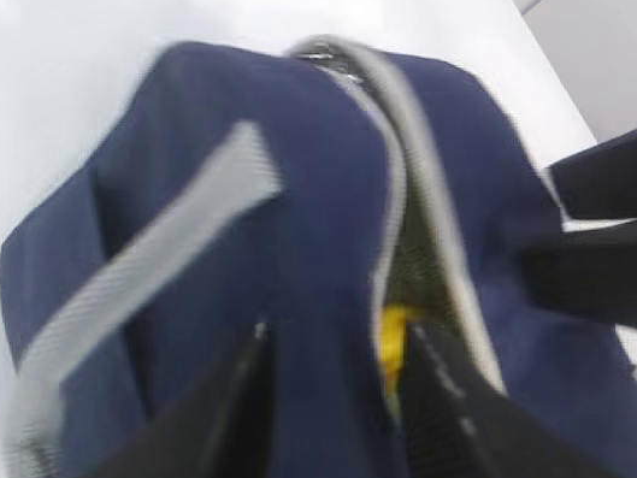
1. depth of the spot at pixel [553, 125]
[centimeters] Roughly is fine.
About 68 cm
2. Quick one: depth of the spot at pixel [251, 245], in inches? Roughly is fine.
About 5 in
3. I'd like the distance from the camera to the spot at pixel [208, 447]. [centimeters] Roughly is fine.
About 8 cm
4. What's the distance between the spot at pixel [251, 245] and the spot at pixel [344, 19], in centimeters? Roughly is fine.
About 48 cm
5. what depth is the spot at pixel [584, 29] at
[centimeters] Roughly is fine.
About 86 cm
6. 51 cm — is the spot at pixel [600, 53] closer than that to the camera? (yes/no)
No
